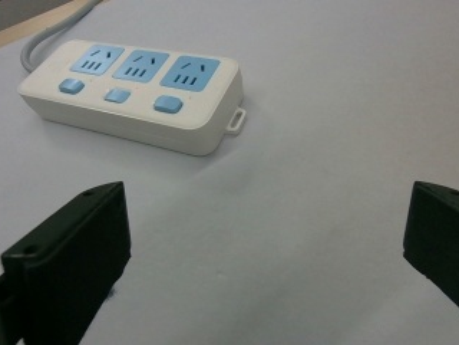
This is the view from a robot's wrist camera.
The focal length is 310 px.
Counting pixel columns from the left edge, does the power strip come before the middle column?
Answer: yes
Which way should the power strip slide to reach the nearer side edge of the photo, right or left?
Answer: left
